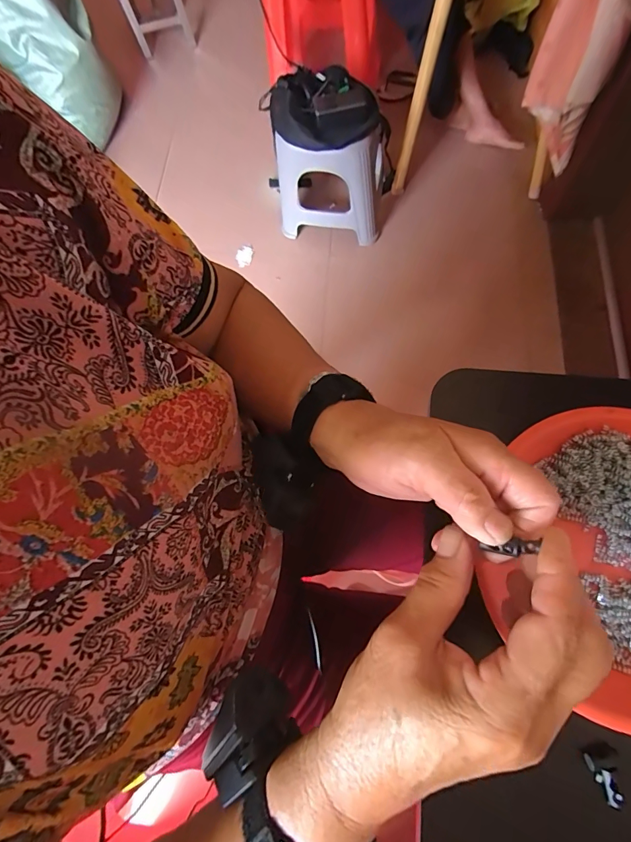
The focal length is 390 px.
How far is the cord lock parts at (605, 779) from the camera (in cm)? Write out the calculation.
Endpoints: (589, 744), (622, 809)
Physical size ≈ 4.4 cm
Apparent size = √((622 - 589)² + (809 - 744)²) = 73 px
Distance = focal length × physical size / apparent size = 390 × 4.4 / 73 = 23.5 cm
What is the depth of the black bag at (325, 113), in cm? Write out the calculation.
Endpoints: (268, 108), (379, 108)
Physical size ≈ 28.2 cm
Apparent size = 379 - 268 = 111 px
Distance = focal length × physical size / apparent size = 390 × 28.2 / 111 = 99.1 cm
